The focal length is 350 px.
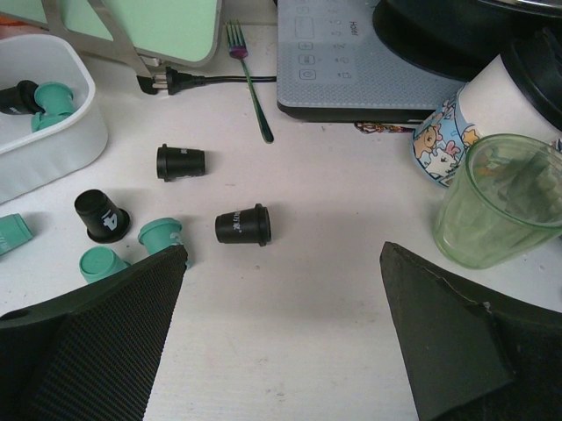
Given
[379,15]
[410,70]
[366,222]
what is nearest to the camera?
[366,222]

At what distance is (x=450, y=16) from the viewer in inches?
11.74

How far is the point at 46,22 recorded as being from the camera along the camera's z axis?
0.39 meters

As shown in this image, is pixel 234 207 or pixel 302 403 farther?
pixel 234 207

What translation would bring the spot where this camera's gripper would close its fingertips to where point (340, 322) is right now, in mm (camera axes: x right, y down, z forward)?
(50, 68, 120)

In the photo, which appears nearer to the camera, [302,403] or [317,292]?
[302,403]

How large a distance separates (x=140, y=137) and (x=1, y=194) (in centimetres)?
13.4

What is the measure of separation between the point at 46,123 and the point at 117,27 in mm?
127

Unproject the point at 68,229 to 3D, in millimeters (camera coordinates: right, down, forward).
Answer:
(-194, 15, 307)

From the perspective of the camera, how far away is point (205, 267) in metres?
0.29

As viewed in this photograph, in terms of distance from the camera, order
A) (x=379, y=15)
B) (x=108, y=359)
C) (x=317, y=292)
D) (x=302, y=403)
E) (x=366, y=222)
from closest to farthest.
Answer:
(x=108, y=359) < (x=302, y=403) < (x=317, y=292) < (x=366, y=222) < (x=379, y=15)

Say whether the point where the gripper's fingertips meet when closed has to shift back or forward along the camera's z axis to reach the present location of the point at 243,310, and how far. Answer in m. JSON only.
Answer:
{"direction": "forward", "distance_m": 0.123}

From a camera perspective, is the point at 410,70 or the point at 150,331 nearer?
the point at 150,331

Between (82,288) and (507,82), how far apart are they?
28.9 centimetres

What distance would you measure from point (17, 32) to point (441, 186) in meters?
0.57

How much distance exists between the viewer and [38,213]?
0.32 metres

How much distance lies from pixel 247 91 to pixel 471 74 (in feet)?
0.80

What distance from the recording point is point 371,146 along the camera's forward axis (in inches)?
14.56

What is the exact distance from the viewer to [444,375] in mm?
91

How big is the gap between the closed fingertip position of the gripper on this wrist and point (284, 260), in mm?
149

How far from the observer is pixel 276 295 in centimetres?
28.0

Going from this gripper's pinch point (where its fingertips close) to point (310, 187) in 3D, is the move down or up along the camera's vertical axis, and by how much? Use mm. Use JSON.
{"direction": "up", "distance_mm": 43}

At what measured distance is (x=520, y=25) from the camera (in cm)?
27.2

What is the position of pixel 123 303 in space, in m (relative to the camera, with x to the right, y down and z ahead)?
(-0.045, 0.026, 0.097)

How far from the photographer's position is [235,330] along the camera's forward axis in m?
0.26

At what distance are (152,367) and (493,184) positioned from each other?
0.29 m

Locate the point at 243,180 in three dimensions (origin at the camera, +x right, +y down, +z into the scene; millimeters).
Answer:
(-39, -32, 341)
